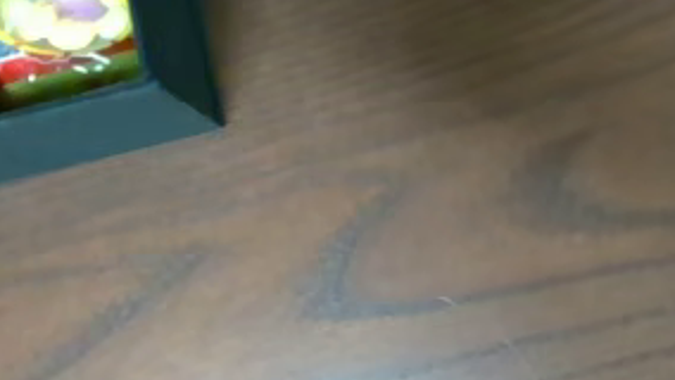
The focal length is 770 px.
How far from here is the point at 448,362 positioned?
0.299 m

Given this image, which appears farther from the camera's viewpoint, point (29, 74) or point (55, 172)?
point (55, 172)

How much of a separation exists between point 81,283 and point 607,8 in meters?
0.241

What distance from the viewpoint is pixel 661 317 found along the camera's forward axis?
29.1 centimetres

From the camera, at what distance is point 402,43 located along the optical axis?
0.315 meters

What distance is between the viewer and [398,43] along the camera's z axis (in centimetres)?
31.6

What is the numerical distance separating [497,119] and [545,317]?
8.1cm

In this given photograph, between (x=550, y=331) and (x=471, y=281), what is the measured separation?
3.6cm

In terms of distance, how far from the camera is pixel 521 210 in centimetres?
30.2

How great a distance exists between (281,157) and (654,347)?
0.166 meters

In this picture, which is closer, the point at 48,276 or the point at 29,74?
the point at 29,74

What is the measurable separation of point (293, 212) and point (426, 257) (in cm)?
5.6

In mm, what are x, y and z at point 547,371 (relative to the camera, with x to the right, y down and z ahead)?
(83, 71, 294)

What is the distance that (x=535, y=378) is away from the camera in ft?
0.966

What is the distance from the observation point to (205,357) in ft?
1.021

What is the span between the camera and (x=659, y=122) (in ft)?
0.982

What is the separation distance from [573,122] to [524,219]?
0.044 metres

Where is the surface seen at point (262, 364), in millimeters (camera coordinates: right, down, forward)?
(-29, 70, 308)

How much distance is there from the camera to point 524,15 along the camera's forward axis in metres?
0.310

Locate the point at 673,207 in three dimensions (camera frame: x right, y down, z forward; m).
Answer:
(0.133, 0.007, 0.295)
